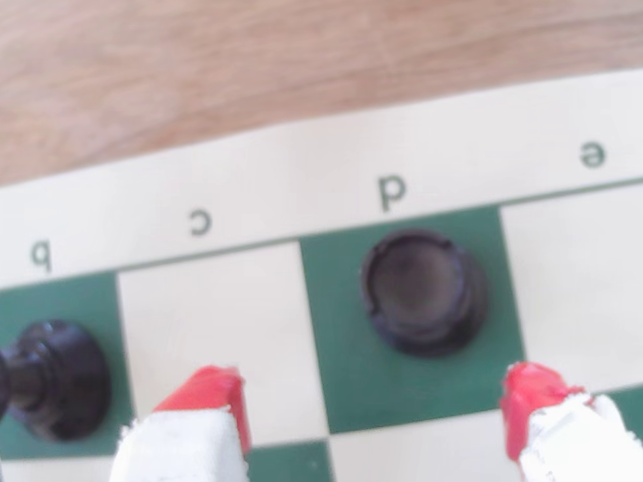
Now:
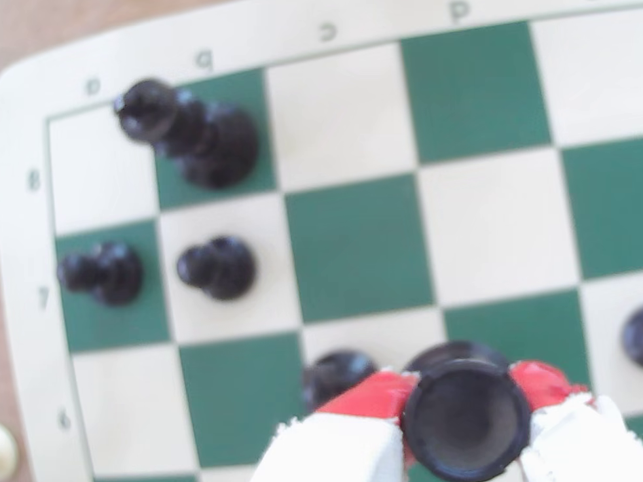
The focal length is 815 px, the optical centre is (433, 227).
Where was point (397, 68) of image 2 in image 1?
[299, 282]
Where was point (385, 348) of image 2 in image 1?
out of view
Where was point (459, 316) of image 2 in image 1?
out of view
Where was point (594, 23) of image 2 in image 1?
[597, 205]
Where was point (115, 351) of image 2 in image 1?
out of view
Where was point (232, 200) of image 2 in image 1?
[84, 458]
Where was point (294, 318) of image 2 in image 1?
out of view
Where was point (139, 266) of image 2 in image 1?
out of view
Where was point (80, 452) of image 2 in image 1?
out of view
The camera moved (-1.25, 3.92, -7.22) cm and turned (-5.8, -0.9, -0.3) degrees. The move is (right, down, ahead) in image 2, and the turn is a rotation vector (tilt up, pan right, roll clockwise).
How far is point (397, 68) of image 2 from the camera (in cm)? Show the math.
In image 1: (299, 282)
Lens distortion: small
Corrected for the turn = (299, 282) rotated by (5.8, 0.9, 0.3) degrees = (312, 199)
Disparity in y = 199 - 68 = 131 px
Pixels from centre = 199 - 227 = -28 px
Depth = (focal length * move down - pixels from centre * move ahead) / disparity = (815 * 3.92 - (-28) * (-7.22)) / 131 = (3194.8 - 202.16) / 131 = 2992.64 / 131 = 22.8 cm
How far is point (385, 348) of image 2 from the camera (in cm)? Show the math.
In image 1: out of view, so can't triangulate
Depth by eye ~ 21.5 cm
